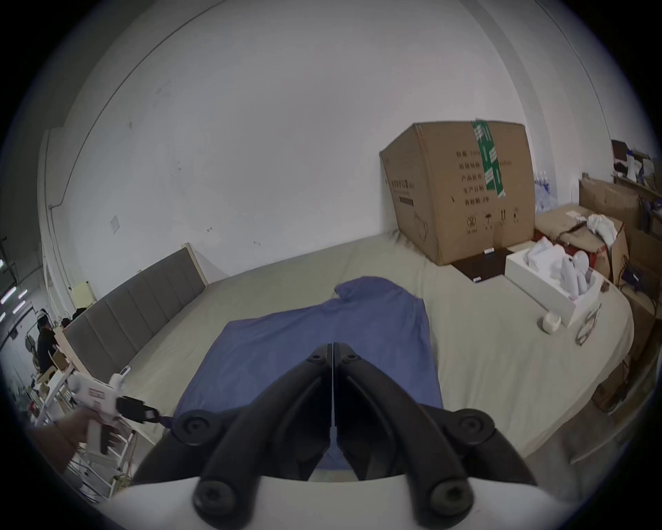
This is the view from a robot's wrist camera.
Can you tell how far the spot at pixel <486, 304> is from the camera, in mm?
Around 389 millimetres.
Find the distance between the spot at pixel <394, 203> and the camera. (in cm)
Around 110.5 centimetres.
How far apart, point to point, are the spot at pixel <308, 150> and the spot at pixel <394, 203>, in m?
Around 0.612 metres.
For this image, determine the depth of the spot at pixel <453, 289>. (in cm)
Around 49.4 centimetres.
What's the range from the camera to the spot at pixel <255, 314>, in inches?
Around 28.0 inches.
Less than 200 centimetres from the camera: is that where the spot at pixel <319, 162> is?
Yes.
